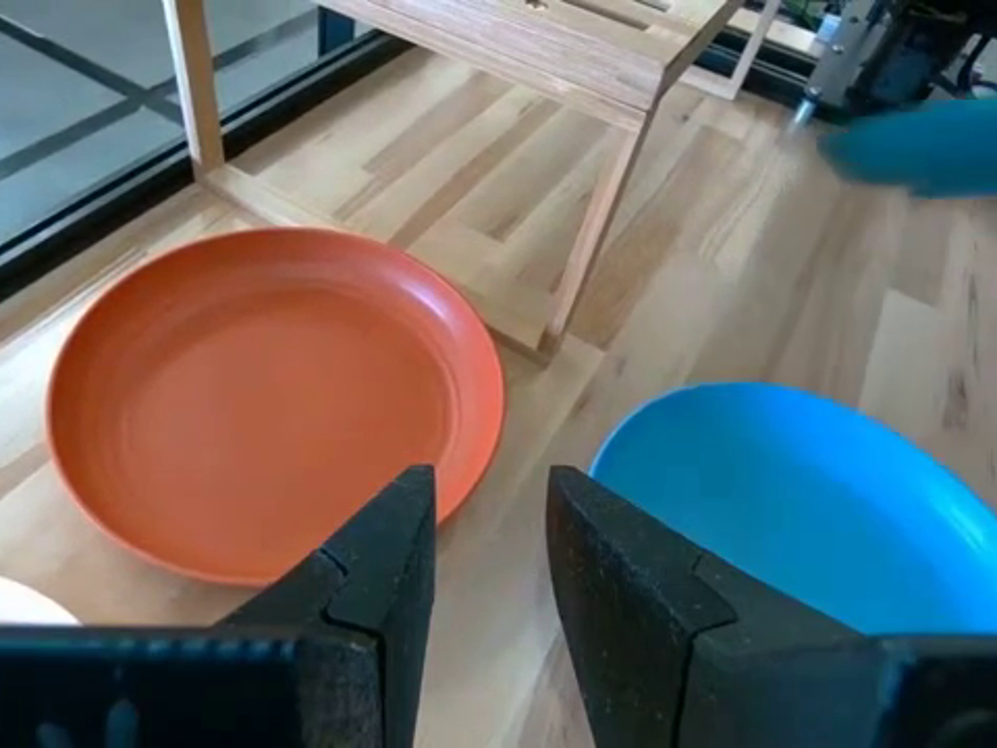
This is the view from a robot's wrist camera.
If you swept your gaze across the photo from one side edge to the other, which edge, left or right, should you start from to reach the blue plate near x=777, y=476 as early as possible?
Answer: right
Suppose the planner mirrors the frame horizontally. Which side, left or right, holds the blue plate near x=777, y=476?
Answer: left
